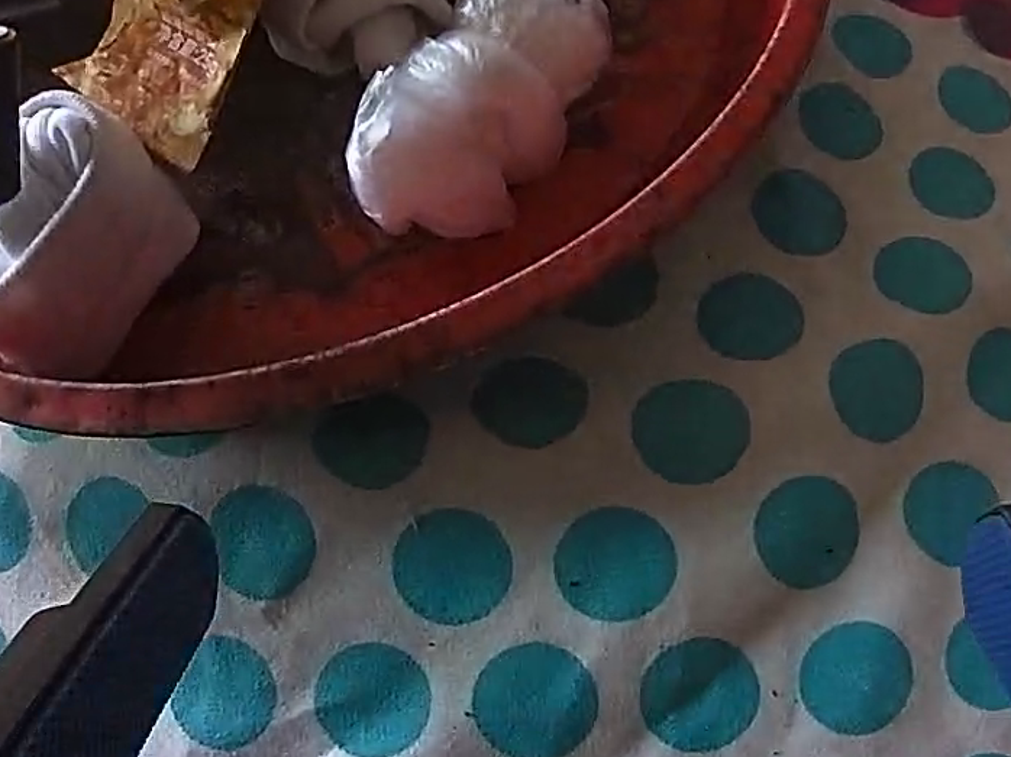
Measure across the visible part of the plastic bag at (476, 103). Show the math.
True size ≈ 4.2 cm
Edges: (410, 51), (555, 164)
Apparent size = √((555 − 410)² + (164 − 51)²) = 184 px
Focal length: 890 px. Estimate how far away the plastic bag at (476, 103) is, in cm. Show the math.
Distance from the camera = focal length × true size ÷ apparent size = 890 × 4.2 ÷ 184 = 20.3 cm
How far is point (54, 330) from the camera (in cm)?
16.9
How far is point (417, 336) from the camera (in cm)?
15.9
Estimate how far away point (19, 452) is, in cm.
17.7
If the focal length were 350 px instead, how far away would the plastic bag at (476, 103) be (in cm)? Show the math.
Distance from the camera = focal length × true size ÷ apparent size = 350 × 4.2 ÷ 184 = 8.0 cm
